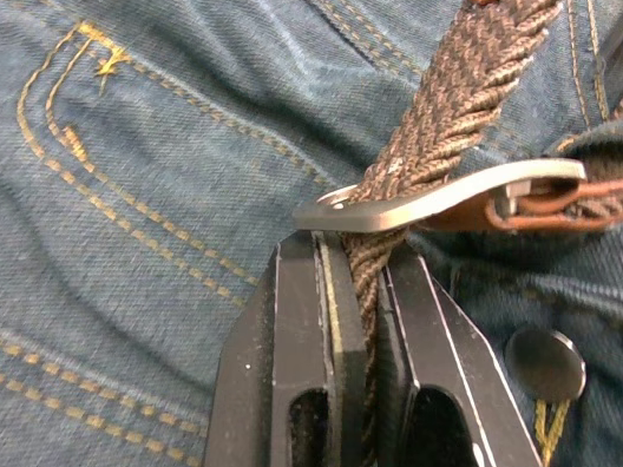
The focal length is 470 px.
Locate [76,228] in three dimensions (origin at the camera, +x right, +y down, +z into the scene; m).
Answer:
(-0.051, -0.001, 0.102)

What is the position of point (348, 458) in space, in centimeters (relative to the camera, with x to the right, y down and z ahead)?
(0.5, 3.1, 6.6)

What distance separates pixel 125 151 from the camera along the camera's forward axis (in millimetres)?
111

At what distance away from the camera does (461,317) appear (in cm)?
6.6

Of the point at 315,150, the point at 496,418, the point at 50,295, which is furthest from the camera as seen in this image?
the point at 315,150

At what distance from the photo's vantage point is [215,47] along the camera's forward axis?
0.123m

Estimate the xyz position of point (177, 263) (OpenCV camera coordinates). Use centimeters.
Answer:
(-3.0, 0.7, 10.5)

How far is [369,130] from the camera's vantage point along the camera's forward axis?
12.0cm

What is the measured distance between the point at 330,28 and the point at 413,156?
0.088 metres

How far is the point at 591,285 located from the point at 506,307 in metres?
0.016

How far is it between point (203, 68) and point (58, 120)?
0.038m

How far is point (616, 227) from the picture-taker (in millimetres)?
78

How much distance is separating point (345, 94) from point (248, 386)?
87 mm

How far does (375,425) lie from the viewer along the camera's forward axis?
0.224ft

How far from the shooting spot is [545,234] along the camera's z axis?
0.276 ft

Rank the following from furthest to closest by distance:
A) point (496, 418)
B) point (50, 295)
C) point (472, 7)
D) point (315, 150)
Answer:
point (315, 150), point (50, 295), point (472, 7), point (496, 418)

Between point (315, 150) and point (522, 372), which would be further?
point (315, 150)

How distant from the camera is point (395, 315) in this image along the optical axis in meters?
0.065

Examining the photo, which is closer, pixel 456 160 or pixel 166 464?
pixel 456 160

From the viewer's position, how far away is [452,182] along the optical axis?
6.3 cm

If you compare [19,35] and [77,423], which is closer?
[77,423]

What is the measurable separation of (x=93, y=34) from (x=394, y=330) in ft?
0.358
